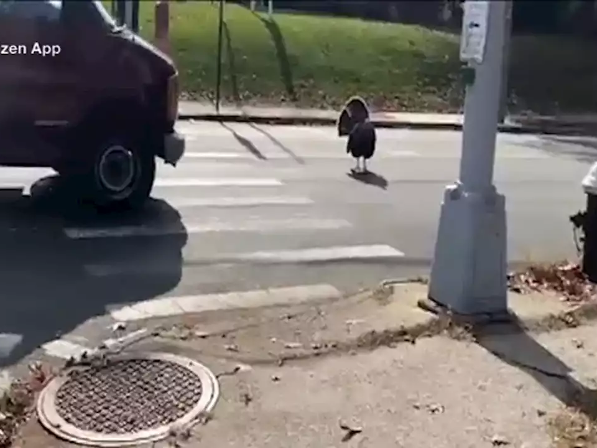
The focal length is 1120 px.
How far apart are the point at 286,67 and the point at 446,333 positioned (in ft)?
67.9

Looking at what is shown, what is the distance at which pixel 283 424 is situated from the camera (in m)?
4.90

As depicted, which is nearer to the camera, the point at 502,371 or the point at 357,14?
the point at 502,371

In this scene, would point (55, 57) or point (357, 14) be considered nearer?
point (55, 57)

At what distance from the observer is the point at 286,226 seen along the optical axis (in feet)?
32.7

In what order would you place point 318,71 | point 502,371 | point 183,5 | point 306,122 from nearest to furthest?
point 502,371, point 306,122, point 318,71, point 183,5

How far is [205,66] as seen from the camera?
2515 centimetres

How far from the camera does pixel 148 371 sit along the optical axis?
554cm

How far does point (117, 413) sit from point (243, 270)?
3.27 m

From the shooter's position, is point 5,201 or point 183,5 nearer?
point 5,201

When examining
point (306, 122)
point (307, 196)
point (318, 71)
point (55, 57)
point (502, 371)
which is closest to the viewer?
point (502, 371)

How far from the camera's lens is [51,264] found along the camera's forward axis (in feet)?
26.3

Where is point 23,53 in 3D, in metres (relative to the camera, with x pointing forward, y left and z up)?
(9.41, 2.31, 1.43)

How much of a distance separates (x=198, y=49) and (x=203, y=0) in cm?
817

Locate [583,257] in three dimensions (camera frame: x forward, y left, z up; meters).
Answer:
(7.83, -1.98, -0.23)

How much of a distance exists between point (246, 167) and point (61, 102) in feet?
14.3

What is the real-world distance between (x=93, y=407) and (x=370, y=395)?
1278 mm

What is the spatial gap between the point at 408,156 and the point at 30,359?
10677 mm

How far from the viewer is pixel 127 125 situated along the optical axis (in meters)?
9.85

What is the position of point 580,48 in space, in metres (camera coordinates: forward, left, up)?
(32.15, -8.08, 5.01)

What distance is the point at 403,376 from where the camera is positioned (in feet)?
18.1

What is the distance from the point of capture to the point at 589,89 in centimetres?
2826

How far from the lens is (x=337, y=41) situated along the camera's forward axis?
28.9m
